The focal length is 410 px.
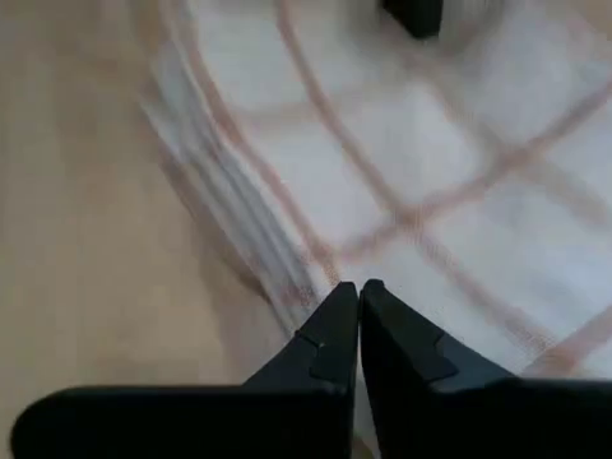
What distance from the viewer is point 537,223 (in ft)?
0.481

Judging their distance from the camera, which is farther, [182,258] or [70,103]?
[70,103]

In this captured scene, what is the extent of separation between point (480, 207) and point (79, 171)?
0.540ft

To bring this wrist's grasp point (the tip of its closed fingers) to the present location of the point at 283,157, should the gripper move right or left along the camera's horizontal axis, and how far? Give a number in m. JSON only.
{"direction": "left", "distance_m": 0.023}

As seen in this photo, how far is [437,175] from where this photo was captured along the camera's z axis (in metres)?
0.160

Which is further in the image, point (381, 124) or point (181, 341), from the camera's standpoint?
point (381, 124)

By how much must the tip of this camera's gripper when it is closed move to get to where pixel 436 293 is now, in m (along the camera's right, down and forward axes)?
(0.030, 0.002, 0.028)

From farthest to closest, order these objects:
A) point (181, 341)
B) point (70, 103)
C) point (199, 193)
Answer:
1. point (70, 103)
2. point (199, 193)
3. point (181, 341)

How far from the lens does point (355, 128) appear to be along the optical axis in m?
0.171

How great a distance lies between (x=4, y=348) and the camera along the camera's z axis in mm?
140

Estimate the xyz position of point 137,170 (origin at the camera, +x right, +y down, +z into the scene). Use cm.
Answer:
(-7.2, -2.5, 17.8)

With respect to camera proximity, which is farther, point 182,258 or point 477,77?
point 477,77

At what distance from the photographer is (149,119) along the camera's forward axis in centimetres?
19.4

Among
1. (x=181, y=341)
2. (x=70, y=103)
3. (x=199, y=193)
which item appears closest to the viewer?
(x=181, y=341)

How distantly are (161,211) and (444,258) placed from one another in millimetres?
110

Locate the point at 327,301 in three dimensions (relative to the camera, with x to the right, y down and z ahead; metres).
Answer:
(0.005, 0.015, 0.089)

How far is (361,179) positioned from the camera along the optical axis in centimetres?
16.0

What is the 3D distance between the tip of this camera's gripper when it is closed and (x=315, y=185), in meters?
0.061

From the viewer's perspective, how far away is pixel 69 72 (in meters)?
0.212

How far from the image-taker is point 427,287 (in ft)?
0.453

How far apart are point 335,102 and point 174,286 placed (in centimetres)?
10.0

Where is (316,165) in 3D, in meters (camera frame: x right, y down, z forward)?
(0.004, -0.025, 0.163)

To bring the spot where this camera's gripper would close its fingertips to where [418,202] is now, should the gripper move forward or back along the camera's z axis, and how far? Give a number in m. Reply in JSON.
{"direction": "forward", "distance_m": 0.046}

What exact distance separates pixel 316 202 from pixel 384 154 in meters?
0.036

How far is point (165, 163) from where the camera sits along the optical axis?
18.0 cm

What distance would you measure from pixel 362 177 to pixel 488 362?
105 mm

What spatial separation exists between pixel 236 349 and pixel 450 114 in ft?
0.418
